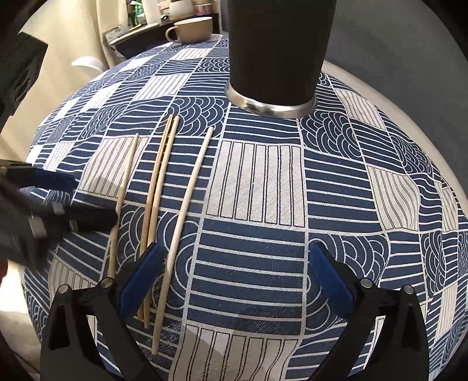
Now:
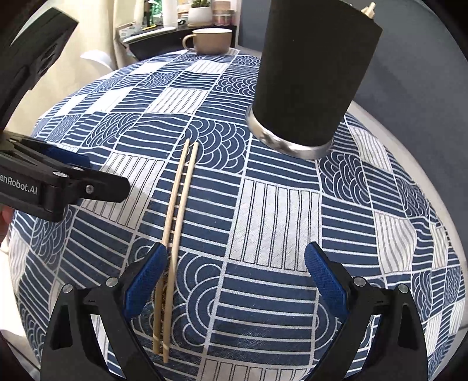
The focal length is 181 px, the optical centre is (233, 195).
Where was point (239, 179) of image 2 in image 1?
[216, 141]
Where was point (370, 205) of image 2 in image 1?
[362, 159]
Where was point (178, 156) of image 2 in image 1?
[161, 130]
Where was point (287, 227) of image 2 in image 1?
[265, 180]
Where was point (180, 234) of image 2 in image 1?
[160, 196]
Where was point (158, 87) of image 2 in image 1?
[145, 77]
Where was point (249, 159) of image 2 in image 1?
[226, 123]
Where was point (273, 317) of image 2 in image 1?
[255, 276]
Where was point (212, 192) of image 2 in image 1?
[191, 155]
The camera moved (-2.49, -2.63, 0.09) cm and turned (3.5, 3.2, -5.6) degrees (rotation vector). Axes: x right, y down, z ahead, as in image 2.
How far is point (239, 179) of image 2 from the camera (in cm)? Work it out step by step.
Match in image 1: (216, 141)
Lens distortion: small
Corrected for the turn = (216, 141) rotated by (-3.5, -3.2, 5.6) degrees = (211, 151)
Parallax in x = 211 - 239 = -28 px
Pixels from centre = 211 - 233 = -22 px
Depth = (focal length × move right - pixels from centre × move ahead) / parallax = (181 × (-2.49) - (-22) × 0.09) / (-28) = (-450.69 - (-1.98)) / (-28) = -448.71 / (-28) = 16.0 cm
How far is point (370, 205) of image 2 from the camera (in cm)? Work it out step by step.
Match in image 1: (362, 159)
Lens distortion: too large to triangulate
Depth ≈ 15.7 cm
